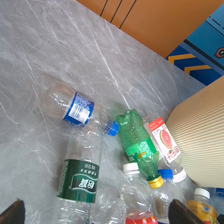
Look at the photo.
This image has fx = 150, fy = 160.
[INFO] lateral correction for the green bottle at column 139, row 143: right
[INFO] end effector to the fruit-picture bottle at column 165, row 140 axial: 23.0 cm
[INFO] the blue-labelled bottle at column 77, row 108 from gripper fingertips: 19.6 cm
